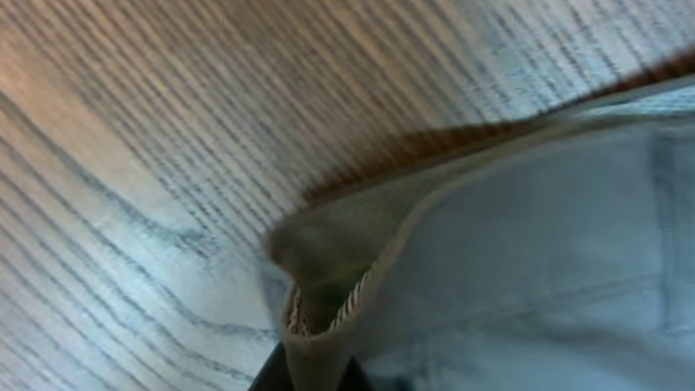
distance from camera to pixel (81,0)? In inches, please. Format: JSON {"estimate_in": 4.4}
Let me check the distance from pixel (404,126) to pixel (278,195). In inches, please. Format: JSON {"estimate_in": 1.4}
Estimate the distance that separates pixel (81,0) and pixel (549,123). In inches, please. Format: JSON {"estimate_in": 4.6}
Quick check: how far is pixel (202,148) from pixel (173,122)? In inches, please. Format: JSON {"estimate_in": 0.4}
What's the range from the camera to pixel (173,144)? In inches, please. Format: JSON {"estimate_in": 4.8}
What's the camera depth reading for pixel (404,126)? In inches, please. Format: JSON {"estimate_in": 4.6}
